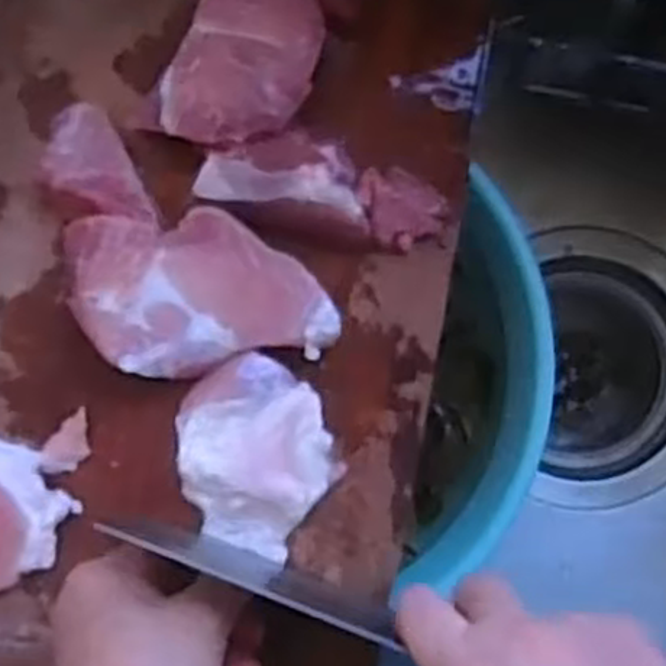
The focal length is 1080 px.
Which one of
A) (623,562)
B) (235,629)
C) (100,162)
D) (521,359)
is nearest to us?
(235,629)

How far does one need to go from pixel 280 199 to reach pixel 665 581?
0.38 metres

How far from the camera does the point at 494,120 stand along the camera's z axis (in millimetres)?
853

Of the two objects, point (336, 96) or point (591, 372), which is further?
point (591, 372)

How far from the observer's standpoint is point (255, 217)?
0.49 metres

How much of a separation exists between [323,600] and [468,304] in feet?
0.74

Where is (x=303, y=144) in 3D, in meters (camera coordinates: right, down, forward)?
(-0.013, -0.085, 0.489)

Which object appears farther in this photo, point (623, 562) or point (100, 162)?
point (623, 562)

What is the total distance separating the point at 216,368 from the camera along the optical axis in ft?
1.60

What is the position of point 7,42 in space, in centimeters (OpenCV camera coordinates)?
(-15.3, -13.7, 51.5)

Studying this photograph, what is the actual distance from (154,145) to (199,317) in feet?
0.30

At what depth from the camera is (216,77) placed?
19.25 inches

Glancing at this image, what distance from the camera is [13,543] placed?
48.0cm

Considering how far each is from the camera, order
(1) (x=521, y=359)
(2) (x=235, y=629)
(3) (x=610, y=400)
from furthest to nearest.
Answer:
(3) (x=610, y=400) → (1) (x=521, y=359) → (2) (x=235, y=629)

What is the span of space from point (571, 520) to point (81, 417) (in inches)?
13.56

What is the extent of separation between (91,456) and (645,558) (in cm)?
37.6

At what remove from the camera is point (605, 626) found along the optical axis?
392 mm

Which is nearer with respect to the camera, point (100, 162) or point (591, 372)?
point (100, 162)

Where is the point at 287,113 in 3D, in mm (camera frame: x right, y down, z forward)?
(-21, -100, 492)

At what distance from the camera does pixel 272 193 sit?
48.4 centimetres

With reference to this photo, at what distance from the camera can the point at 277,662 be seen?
1.617 ft

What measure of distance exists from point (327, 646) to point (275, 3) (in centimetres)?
29.5

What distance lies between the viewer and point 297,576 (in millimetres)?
495
